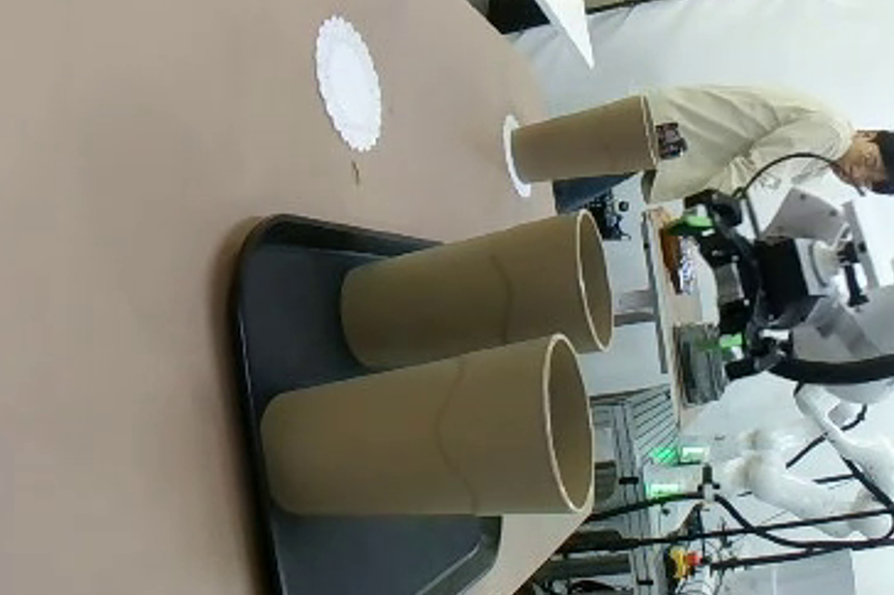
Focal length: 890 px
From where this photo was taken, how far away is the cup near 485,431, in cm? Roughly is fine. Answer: 38 centimeters.
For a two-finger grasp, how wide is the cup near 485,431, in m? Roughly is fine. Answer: 0.07 meters.
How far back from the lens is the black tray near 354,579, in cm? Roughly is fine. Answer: 51 centimeters.
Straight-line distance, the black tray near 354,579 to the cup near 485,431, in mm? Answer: 185 millimeters.
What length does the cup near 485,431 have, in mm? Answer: 164 millimeters.
